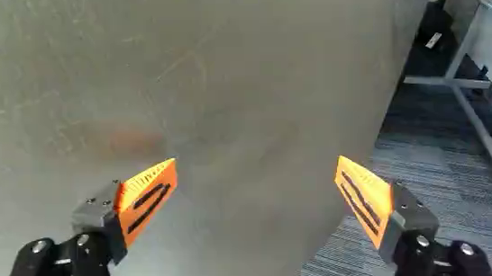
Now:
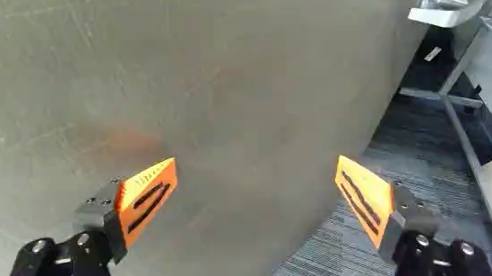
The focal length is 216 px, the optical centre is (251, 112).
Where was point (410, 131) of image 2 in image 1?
[419, 119]
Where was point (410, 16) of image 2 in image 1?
out of view
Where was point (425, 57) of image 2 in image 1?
[427, 44]
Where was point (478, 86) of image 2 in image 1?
[483, 67]
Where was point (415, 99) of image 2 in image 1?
[421, 86]
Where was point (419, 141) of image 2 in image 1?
[430, 128]
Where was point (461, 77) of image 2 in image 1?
[465, 60]
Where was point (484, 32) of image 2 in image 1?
[482, 11]
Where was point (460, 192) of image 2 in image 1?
[478, 176]
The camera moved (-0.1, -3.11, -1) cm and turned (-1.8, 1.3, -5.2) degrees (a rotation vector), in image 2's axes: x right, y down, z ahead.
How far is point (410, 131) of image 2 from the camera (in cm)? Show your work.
Match in image 1: (419, 119)
Lens distortion: small
With the camera's turn undone = (419, 119) rotated by (1.8, -1.3, 5.2) degrees = (410, 127)
Parallax in y = 127 - 131 = -4 px, too small to triangulate
Estimated depth ≈ 141.6 cm
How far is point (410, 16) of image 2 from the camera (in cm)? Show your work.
Match in image 1: out of view, so can't triangulate
Estimated depth ≈ 32.3 cm
